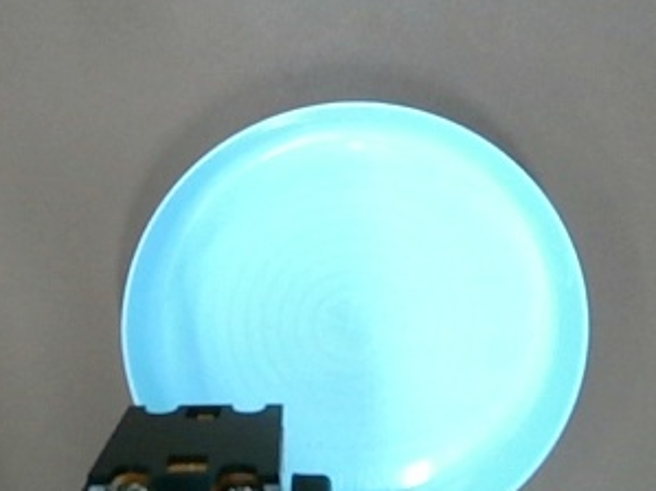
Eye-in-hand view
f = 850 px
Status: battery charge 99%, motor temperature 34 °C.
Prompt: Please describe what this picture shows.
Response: The picture shows a round, light blue plate on a plain grey surface, with part of a black device visible at the bottom edge.

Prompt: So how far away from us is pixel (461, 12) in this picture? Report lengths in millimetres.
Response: 342 millimeters

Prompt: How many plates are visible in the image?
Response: There is one plate visible.

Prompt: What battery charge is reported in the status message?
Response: The reported battery charge is 99%.

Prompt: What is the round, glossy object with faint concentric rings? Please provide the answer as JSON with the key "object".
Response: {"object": "plate"}

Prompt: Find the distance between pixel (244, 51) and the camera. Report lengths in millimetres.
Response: 339 millimeters

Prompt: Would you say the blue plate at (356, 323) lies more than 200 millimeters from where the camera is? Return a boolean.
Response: True

